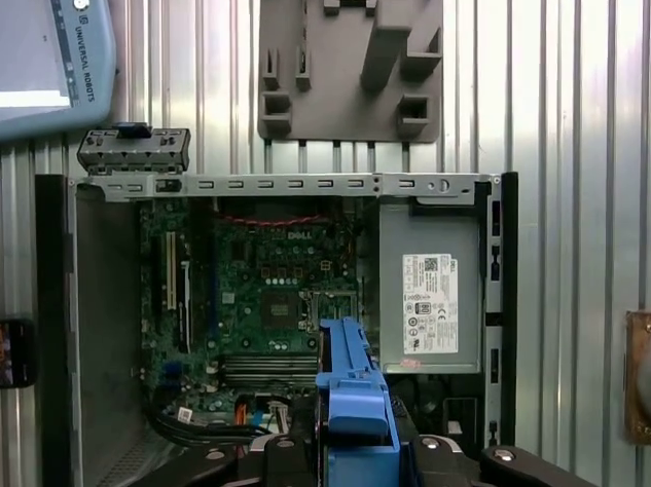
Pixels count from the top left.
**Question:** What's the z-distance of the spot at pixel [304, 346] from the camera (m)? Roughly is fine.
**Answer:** 0.46 meters.

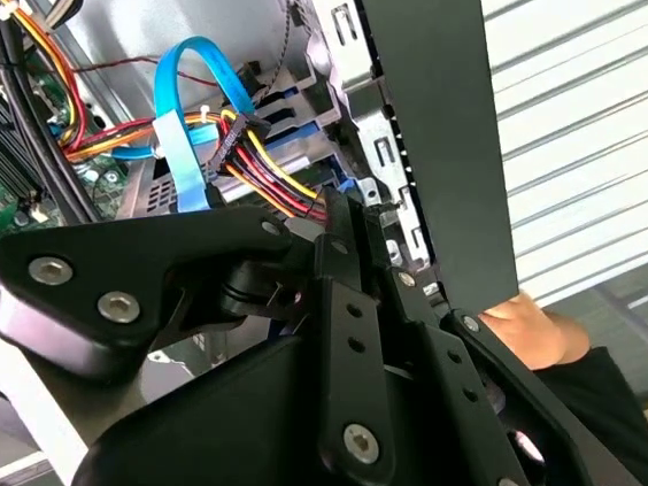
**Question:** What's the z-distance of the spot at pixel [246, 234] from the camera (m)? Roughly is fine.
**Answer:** 0.10 meters.

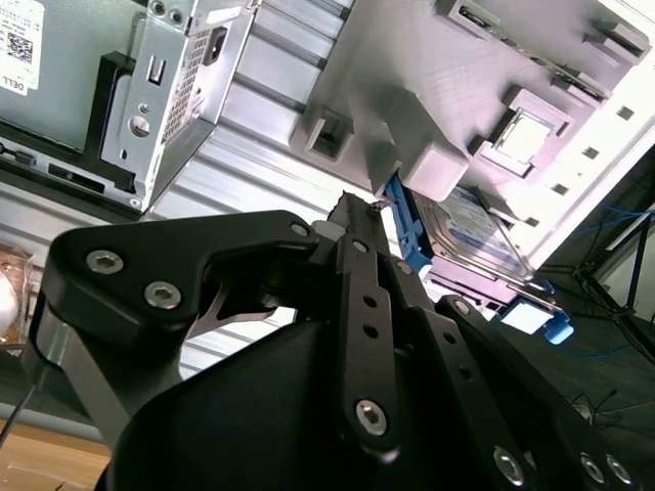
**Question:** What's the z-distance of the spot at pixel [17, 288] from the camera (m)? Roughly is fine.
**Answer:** 0.43 meters.

